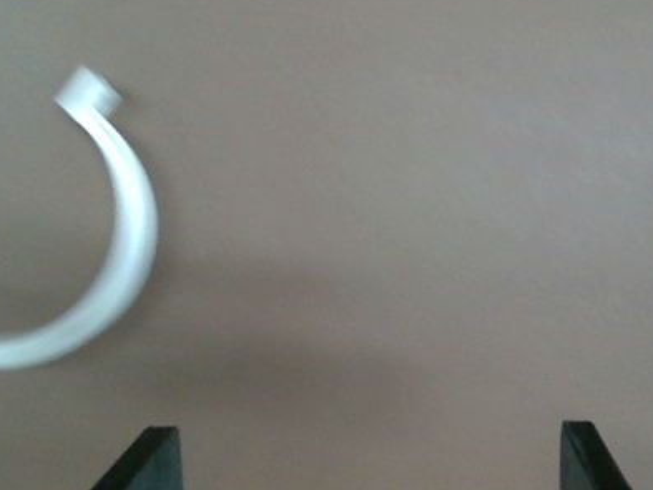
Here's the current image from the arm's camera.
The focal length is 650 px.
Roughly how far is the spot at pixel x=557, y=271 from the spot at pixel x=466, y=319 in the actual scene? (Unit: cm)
approx 6.6 centimetres
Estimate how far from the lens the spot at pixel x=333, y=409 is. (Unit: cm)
That's 41.1 centimetres.
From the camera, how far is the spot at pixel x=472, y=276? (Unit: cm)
That's 40.0 centimetres.
